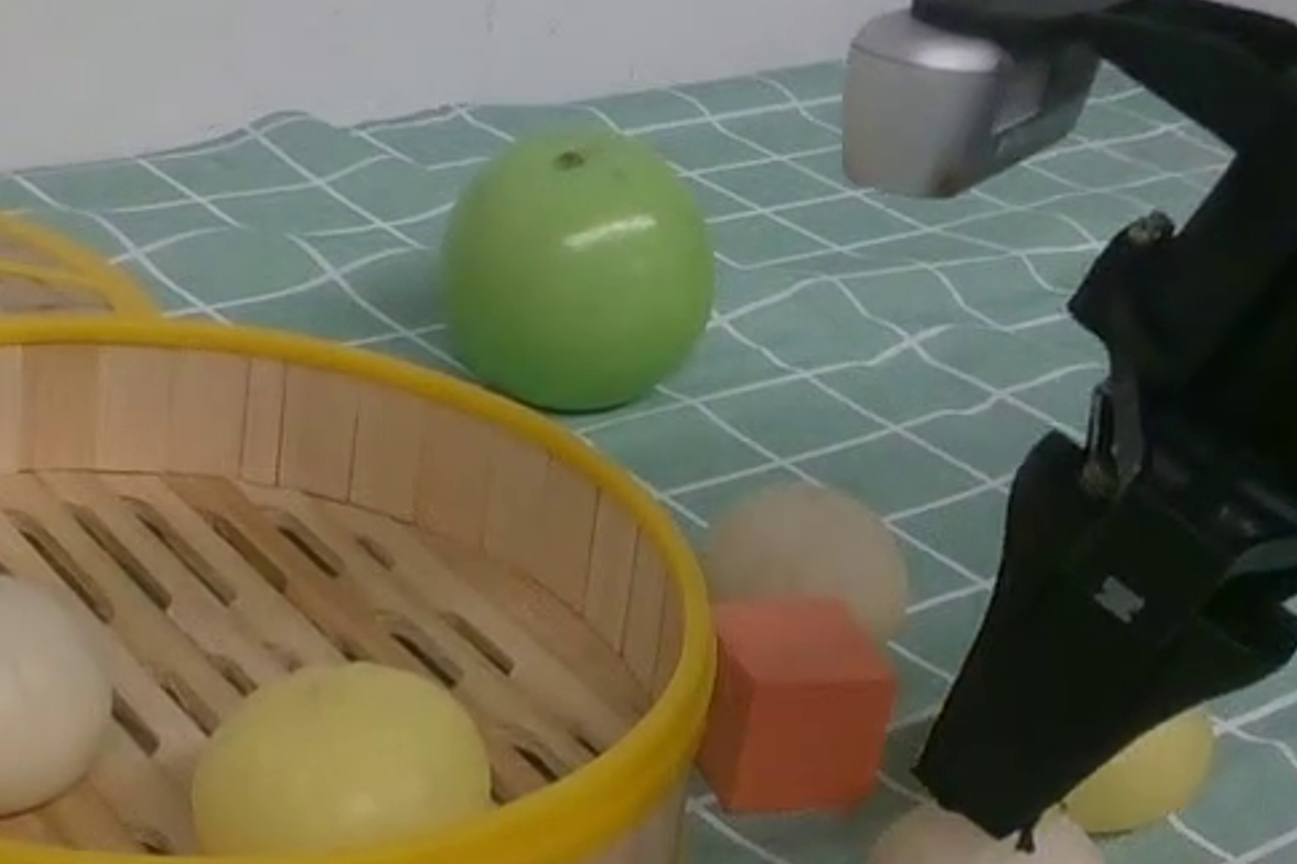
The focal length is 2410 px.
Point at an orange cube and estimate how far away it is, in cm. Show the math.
Pixel: (808, 675)
Edge pixels: (798, 597), (798, 809)
Size in the image = 809 - 597 = 212 px
Physical size ≈ 4.7 cm
Depth = focal length * physical size / size in the image = 2410 * 4.7 / 212 = 53.4 cm
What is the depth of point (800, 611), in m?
0.541
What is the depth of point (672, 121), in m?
0.946
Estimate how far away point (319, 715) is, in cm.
43.7
